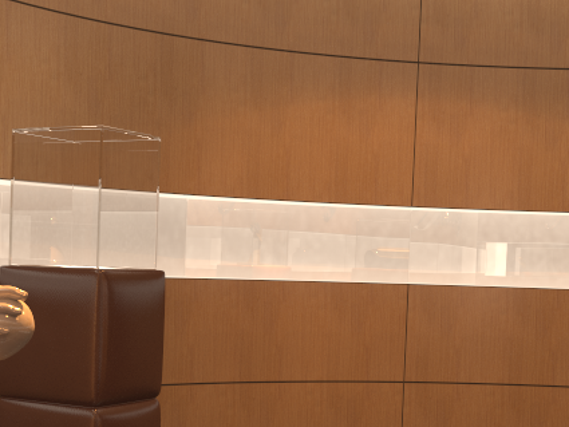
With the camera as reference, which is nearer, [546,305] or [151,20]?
[151,20]

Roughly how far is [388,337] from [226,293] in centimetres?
96

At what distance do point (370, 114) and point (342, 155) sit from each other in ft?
0.87

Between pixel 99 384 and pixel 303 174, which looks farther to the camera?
pixel 303 174

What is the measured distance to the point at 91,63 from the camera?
17.5ft

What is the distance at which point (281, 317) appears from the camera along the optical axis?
19.9 feet

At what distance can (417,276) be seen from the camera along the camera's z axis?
6364 millimetres

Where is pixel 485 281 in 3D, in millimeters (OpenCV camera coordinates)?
(1050, 367, 6452)

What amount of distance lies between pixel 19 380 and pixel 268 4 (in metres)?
2.60

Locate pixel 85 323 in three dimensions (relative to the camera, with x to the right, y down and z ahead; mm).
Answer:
(-693, 381, 4088)

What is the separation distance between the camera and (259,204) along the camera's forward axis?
5994mm

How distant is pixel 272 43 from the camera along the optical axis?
604cm

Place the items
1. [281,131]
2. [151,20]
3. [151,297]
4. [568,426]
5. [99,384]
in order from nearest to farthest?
[99,384] → [151,297] → [151,20] → [281,131] → [568,426]

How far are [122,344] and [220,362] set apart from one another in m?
1.70

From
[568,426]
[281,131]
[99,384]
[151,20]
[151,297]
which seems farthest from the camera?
[568,426]

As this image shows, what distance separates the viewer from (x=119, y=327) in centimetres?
417

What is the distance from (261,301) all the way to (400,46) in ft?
5.00

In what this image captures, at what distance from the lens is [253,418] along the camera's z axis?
596 cm

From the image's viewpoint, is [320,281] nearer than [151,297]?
No

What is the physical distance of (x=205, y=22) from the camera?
19.1 feet

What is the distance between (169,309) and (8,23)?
5.16ft

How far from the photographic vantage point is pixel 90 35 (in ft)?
17.5

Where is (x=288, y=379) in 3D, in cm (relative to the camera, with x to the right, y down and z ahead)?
(2, 85, 607)
